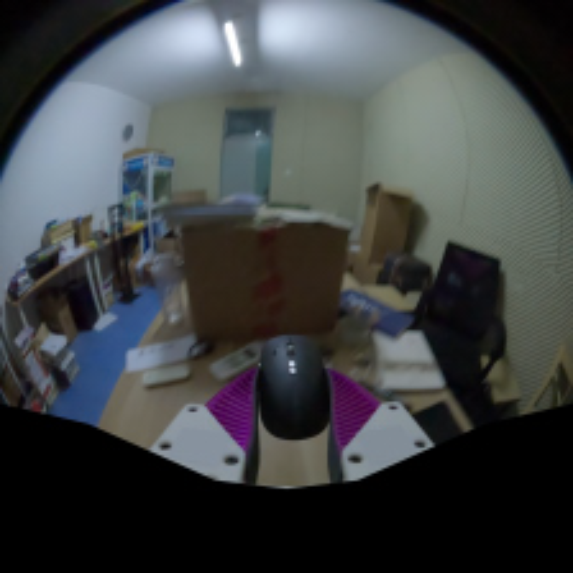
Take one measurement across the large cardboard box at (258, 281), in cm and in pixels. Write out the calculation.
Real span ≈ 38.8 cm
Edge pixels: (188, 281), (341, 281)
Span in pixels = 341 − 188 = 153 px
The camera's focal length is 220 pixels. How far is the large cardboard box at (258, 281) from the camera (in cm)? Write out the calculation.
Distance from the camera = focal length × real span / span in pixels = 220 × 38.8 / 153 = 55.8 cm
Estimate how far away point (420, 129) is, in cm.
160.7
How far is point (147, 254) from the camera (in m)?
2.733
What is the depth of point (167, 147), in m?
3.031
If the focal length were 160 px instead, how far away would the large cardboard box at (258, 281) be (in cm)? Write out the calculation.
Distance from the camera = focal length × real span / span in pixels = 160 × 38.8 / 153 = 40.6 cm
